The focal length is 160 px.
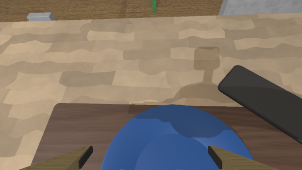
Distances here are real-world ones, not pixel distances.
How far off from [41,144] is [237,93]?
1.087ft

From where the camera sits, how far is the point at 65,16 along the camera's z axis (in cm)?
192.8

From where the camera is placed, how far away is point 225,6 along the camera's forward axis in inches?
53.82

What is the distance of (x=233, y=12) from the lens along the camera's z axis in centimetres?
141.0

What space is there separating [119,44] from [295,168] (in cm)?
37.3

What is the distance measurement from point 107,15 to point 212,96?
1.902m

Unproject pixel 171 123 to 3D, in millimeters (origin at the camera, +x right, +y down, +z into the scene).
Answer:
(32, 61, 257)

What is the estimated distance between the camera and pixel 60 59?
0.357 m

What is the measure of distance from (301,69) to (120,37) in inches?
14.94

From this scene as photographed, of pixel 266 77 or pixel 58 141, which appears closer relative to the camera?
pixel 58 141

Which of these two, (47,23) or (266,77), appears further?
(47,23)

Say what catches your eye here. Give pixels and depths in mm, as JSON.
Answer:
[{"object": "phone", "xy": [267, 101], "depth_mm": 272}]

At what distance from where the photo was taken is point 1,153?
0.254m

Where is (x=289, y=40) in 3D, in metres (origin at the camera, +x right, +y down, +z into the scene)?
(0.301, -0.096, 0.358)

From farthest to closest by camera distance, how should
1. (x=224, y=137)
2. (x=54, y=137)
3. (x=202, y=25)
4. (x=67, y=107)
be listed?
(x=202, y=25), (x=67, y=107), (x=54, y=137), (x=224, y=137)

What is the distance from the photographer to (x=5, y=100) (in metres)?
0.307

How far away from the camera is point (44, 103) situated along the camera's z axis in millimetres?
300

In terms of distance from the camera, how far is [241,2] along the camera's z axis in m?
1.334
